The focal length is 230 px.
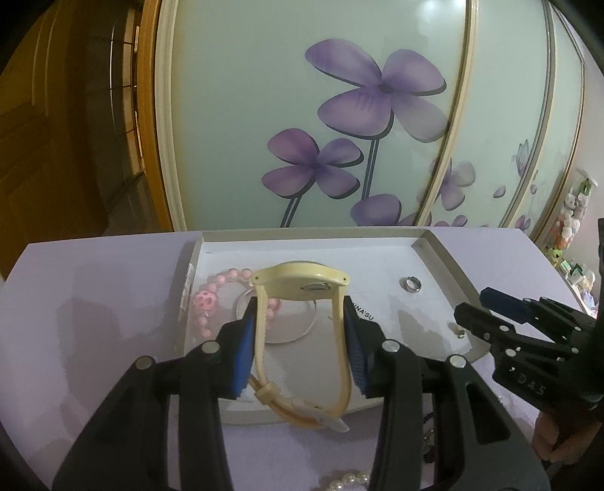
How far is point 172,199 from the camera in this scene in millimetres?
551

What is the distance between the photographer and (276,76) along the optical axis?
422 millimetres

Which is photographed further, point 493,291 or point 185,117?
point 185,117

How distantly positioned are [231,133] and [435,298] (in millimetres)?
534

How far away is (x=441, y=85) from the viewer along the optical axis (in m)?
0.463

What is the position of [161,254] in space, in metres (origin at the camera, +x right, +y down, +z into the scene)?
(-0.163, 0.010, 0.236)

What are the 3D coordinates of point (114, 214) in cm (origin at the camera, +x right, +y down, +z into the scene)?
(-163.0, -28.2, 153.4)

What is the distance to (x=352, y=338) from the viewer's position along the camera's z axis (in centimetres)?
8.6

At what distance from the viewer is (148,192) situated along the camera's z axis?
183.7 centimetres

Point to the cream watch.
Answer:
(300, 302)

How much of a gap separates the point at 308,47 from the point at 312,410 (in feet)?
1.978

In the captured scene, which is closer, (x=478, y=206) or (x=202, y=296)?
(x=202, y=296)

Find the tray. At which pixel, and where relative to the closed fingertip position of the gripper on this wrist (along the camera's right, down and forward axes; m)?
(442, 253), offset (0.186, -0.025, 0.134)

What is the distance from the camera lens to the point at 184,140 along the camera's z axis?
18.71 inches

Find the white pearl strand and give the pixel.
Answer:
[345, 482]

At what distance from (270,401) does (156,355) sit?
0.403ft

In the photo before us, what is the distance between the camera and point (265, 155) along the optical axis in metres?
0.552

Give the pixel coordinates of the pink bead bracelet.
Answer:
(211, 298)

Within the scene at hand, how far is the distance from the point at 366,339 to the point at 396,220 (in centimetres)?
77.9

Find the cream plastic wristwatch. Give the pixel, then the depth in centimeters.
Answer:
[298,332], 18.7 centimeters

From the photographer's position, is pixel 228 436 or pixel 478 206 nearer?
pixel 228 436

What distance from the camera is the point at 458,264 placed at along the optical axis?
238 mm
